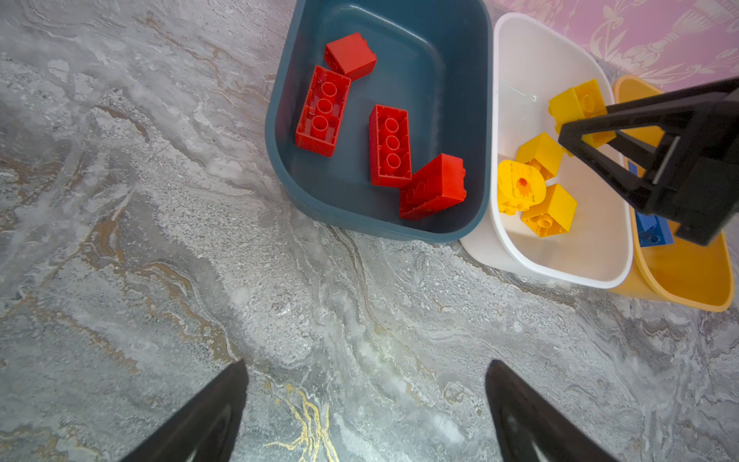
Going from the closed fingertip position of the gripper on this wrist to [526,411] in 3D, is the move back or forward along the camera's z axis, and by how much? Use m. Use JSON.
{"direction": "back", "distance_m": 0.022}

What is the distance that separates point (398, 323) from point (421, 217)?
0.088 m

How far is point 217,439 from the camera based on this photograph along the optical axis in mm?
79

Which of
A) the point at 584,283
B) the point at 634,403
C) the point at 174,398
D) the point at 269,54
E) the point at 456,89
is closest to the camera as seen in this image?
the point at 174,398

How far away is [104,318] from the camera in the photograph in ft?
0.532

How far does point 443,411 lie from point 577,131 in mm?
236

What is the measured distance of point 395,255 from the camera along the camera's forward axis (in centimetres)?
23.4

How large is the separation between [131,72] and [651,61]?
29.05 inches

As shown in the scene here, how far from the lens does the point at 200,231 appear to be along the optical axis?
0.189 metres

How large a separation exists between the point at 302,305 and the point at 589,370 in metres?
0.312

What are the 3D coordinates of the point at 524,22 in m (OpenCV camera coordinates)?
(0.159, -0.192, 0.261)

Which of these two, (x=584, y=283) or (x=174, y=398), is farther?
(x=584, y=283)

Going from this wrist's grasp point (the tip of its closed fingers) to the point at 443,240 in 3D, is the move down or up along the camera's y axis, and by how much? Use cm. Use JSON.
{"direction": "up", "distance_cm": 4.2}

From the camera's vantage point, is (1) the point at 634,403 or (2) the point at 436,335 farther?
(1) the point at 634,403

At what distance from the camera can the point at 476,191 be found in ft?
0.659

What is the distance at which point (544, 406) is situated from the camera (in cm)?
7.0

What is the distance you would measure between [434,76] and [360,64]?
0.094 meters

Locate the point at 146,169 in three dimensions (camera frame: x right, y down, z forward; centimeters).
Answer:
(-15.8, -3.8, 18.6)

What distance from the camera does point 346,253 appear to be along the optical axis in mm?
220

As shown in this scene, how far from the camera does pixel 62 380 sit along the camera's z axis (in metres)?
0.151

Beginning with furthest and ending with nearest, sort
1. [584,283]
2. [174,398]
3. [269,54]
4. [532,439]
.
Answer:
[269,54], [584,283], [174,398], [532,439]

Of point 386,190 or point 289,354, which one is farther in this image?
point 386,190

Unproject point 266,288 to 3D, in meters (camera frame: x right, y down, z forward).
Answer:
(-0.076, 0.044, 0.195)

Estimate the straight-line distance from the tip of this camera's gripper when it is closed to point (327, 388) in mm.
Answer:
121

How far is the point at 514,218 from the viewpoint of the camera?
285 mm

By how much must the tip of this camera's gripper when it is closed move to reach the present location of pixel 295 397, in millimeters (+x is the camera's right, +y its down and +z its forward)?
(-51, 64, 92)

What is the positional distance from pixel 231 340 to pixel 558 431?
0.186m
